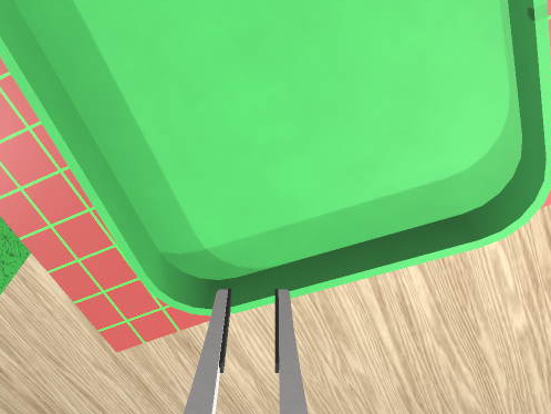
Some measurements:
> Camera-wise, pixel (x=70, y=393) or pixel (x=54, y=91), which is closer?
Pixel (x=54, y=91)
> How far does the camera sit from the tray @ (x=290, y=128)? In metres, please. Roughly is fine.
0.33 m
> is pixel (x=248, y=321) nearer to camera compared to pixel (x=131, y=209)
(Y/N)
N
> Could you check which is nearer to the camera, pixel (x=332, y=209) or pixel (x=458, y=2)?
Pixel (x=458, y=2)
